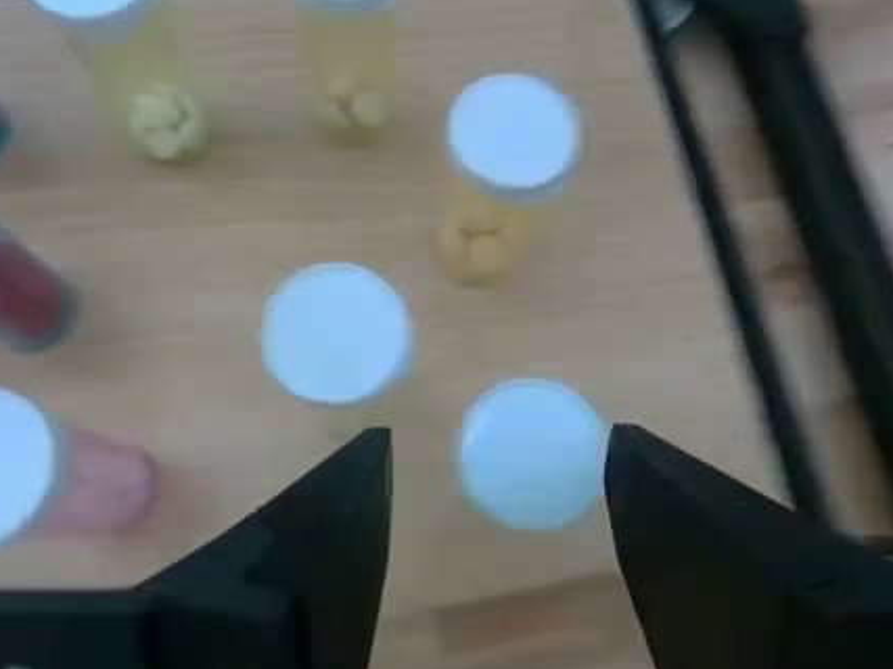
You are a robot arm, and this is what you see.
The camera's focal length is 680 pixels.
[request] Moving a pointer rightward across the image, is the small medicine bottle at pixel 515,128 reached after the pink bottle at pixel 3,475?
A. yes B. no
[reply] A.
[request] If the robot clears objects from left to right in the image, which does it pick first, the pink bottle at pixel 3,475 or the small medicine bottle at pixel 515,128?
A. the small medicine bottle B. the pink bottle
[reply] B.
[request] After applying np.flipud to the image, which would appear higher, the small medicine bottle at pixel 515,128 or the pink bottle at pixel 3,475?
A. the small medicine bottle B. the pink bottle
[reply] B.
